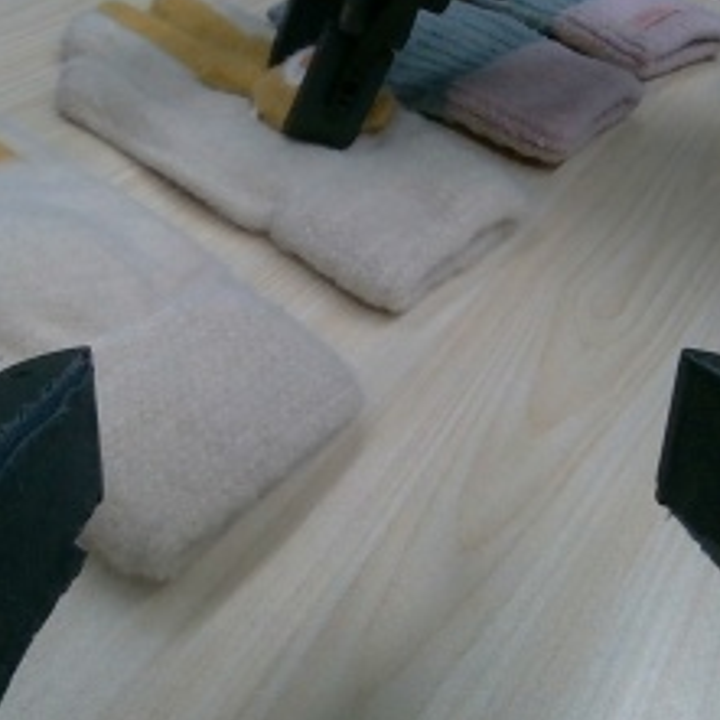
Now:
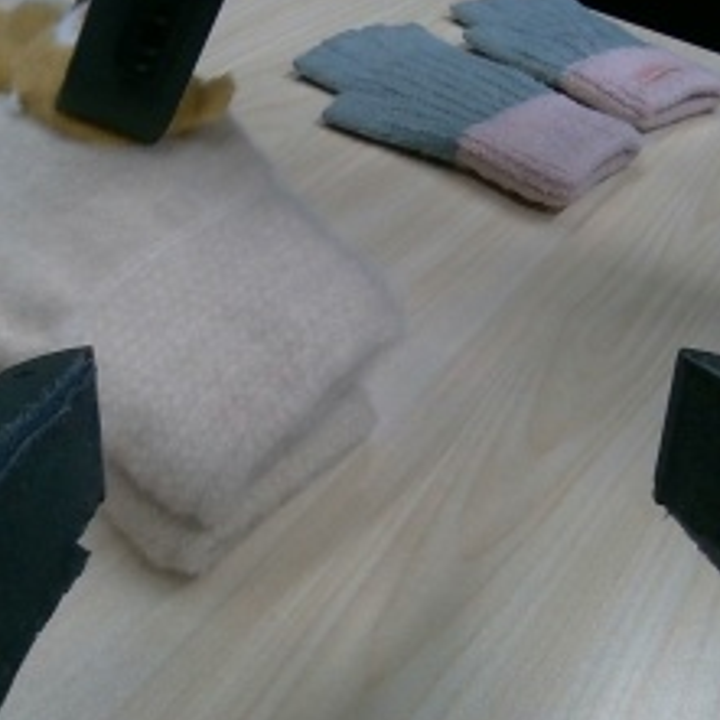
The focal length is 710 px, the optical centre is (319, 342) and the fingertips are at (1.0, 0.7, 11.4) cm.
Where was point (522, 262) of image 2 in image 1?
[519, 221]
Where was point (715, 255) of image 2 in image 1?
out of view
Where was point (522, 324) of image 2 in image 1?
[520, 289]
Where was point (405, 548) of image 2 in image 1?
[399, 541]
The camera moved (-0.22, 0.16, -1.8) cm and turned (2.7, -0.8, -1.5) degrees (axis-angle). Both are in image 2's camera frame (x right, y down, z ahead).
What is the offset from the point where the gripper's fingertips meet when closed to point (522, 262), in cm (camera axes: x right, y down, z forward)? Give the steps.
Match in image 1: (519, 221)
Lens distortion: small
With the camera's turn undone = (519, 221) rotated by (-2.7, 0.8, 1.5) degrees = (531, 260)
Parallax in x = 531 - 522 = 9 px, too small to triangulate
Depth ≈ 26.4 cm
Right of the camera = (x - centre x) * depth / focal length = (522 - 319) * 26.4 / 710 = 7.5 cm
Down from the camera = (y - centre y) * depth / focal length = (262 - 342) * 26.4 / 710 = -3.0 cm
Offset = (right, down, depth) - fingertips = (7.5, -3.0, 26.4) - (1.0, 0.7, 11.4) = (6.5, -3.7, 15.0) cm
Between the fingers? no
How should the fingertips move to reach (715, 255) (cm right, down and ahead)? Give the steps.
Match in image 1: out of view, so can't triangulate
Depth ≈ 28.0 cm
Right of the camera = (x - centre x) * depth / focal length = (715 - 319) * 28.0 / 710 = 15.6 cm
Down from the camera = (y - centre y) * depth / focal length = (255 - 342) * 28.0 / 710 = -3.4 cm
Offset = (right, down, depth) - fingertips = (15.6, -3.4, 28.0) - (1.0, 0.7, 11.4) = (14.6, -4.1, 16.6) cm
Between the fingers? no
